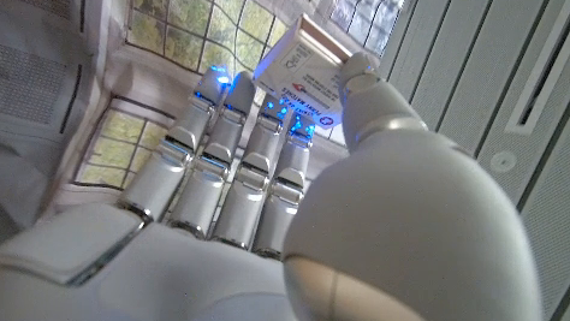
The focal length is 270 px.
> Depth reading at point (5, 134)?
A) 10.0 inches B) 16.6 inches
B
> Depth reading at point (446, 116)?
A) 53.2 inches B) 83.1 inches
A
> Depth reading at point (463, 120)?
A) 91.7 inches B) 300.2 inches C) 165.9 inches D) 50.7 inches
D
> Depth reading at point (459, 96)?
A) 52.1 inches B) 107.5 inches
A
